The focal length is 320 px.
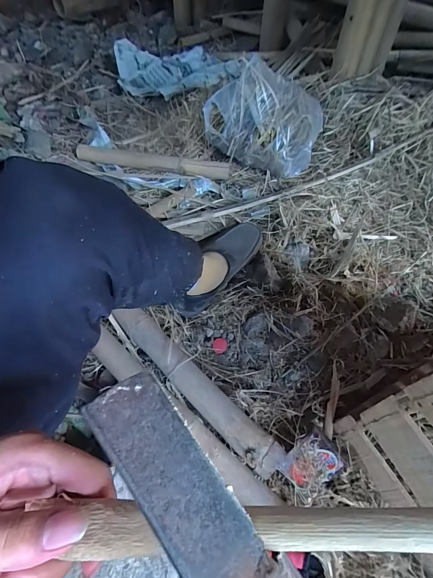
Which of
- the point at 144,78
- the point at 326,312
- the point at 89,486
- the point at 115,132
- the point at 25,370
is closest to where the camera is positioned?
the point at 89,486

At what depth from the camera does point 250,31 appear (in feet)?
4.655

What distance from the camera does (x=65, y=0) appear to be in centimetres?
144.6

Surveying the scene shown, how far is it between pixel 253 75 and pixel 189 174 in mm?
277

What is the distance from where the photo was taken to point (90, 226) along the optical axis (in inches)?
9.20

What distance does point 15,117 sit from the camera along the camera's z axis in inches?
40.80

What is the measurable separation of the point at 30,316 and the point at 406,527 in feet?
0.770

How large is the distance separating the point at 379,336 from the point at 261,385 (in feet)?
0.886

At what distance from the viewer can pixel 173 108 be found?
3.409ft

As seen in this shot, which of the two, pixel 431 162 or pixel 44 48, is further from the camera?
pixel 44 48

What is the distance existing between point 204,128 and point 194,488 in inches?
35.42

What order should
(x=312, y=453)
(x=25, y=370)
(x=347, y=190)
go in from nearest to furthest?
(x=25, y=370)
(x=312, y=453)
(x=347, y=190)

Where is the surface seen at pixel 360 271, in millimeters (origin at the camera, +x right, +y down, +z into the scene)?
(333, -40, 729)

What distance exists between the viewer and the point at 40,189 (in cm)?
21.4

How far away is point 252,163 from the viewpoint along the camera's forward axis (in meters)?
0.862

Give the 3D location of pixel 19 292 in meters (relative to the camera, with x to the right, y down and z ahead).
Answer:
(-0.131, 0.002, 0.209)

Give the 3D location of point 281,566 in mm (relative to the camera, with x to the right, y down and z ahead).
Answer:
(25, 109, 124)

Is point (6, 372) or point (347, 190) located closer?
point (6, 372)

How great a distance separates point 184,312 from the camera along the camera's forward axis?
0.654 meters

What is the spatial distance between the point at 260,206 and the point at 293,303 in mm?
270

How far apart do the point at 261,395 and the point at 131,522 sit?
456 mm

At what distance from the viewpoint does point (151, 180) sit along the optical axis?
853 mm

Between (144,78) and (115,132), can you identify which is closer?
(115,132)
